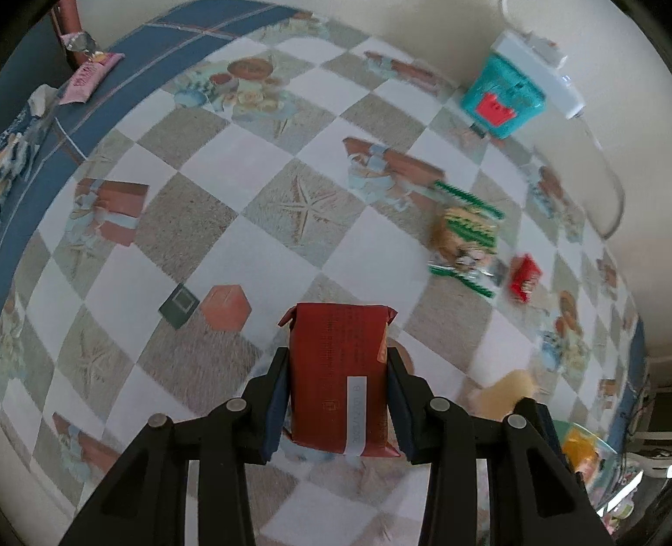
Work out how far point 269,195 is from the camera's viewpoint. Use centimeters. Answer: It's about 17.6 centimeters away.
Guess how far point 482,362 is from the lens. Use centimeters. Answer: Roughly 17.9 centimeters.
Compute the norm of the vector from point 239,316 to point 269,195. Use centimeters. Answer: 8.4 centimeters or so.
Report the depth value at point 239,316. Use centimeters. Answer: Roughly 15.3 centimeters from the viewpoint.
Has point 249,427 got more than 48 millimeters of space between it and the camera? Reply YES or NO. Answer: YES
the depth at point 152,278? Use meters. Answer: That's 0.146 meters.
